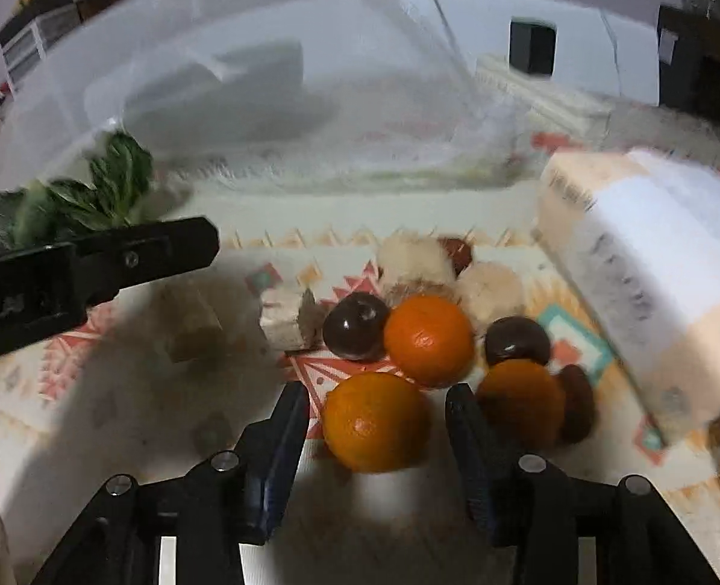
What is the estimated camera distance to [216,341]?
0.173 metres

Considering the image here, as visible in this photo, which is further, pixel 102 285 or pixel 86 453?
pixel 86 453

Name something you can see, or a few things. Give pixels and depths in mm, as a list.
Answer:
- dark plum (355, 325): 146 mm

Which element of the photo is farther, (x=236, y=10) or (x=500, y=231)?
(x=236, y=10)

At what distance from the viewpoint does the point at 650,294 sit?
105mm

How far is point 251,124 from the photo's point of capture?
0.243 m

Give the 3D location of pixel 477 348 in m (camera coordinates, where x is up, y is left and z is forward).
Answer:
(-0.024, -0.049, 0.149)

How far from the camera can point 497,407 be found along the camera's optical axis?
10.6 cm

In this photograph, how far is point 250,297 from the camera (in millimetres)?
191

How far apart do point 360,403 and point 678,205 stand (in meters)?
0.154

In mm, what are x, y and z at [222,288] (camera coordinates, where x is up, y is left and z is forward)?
(2, 77, 198)

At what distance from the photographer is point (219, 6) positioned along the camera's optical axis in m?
0.257

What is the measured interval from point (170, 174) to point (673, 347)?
0.346m

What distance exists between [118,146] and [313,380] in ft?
0.696

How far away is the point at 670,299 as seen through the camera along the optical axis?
96 millimetres

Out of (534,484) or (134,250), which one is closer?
(534,484)

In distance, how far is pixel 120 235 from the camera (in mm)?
91

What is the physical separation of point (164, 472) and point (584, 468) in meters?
0.171
